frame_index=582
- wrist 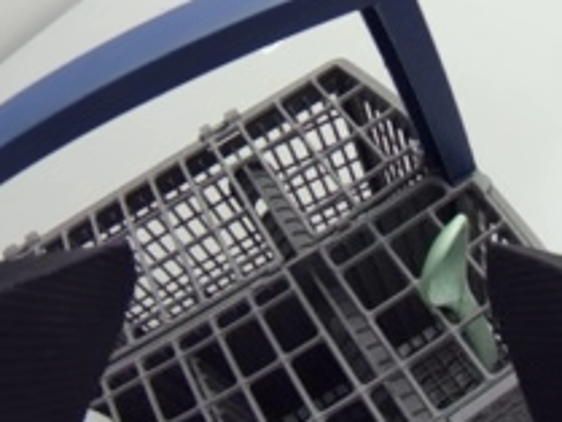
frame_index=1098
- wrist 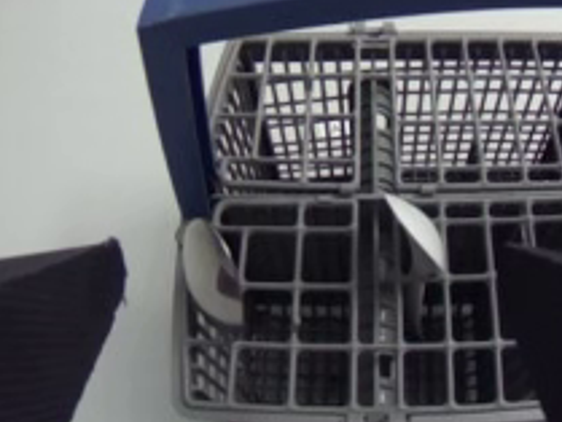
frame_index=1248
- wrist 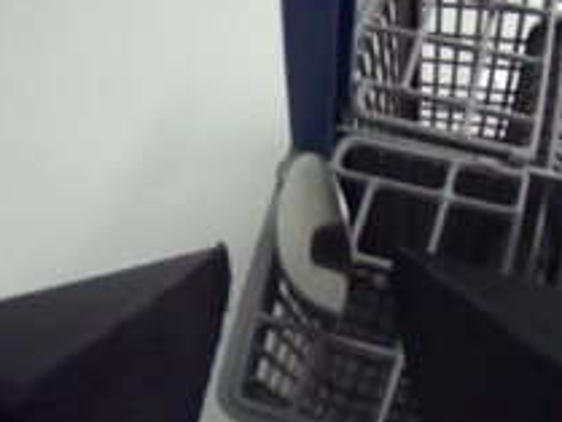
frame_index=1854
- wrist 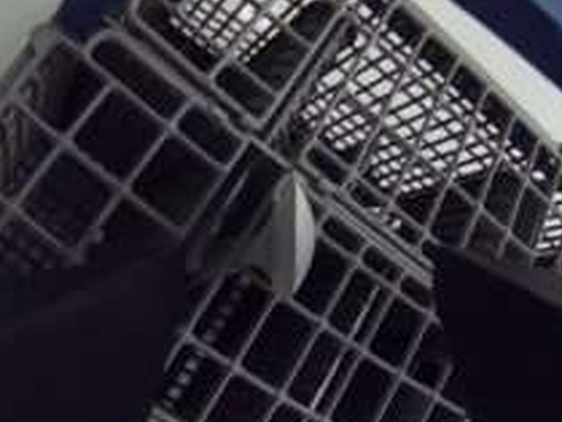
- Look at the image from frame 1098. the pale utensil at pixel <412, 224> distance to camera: 16cm.
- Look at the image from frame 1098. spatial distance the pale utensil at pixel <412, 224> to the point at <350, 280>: 4cm.
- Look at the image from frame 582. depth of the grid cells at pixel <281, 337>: 19cm.
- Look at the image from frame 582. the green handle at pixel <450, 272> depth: 16cm.
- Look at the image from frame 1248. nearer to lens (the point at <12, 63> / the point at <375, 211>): The point at <375, 211>.
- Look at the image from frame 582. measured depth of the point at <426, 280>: 16cm.
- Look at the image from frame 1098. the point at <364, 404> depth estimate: 17cm.
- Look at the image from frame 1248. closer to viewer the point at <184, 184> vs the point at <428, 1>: The point at <428, 1>.
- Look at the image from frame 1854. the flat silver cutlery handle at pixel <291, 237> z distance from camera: 15cm.
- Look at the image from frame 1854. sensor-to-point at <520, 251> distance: 19cm.
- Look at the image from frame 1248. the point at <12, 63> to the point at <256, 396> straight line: 30cm.
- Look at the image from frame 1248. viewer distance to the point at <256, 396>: 13cm.
